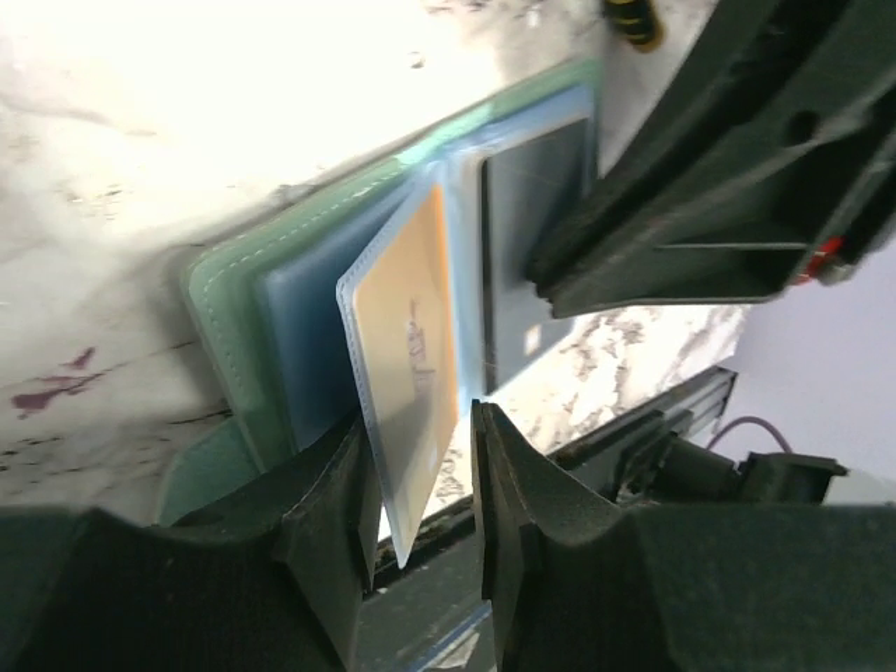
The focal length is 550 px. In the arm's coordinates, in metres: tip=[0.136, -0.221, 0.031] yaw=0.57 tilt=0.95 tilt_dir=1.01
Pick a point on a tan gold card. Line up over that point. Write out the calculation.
Tan gold card: pixel (402, 294)
Going straight down, the gripper lands at: (426, 411)
Error right in the image ~ -0.005 m
Error up in the image ~ 0.037 m
Image right, in the arm's axes = (cos(yaw), sin(yaw)) = (cos(0.57), sin(0.57)) = (0.842, 0.540)
Image up, in the arm's axes = (-sin(yaw), cos(yaw)) = (-0.540, 0.842)
Move = error right * image right + error up * image up = -0.005 * (0.842, 0.540) + 0.037 * (-0.540, 0.842) = (-0.024, 0.028) m
Goal = tip + move = (0.136, -0.221) + (-0.024, 0.028) = (0.112, -0.193) m
Length of the move = sqrt((-0.024)**2 + 0.028**2) = 0.037 m
Lined up already (within 0.02 m)? 0.037 >= 0.02, so no
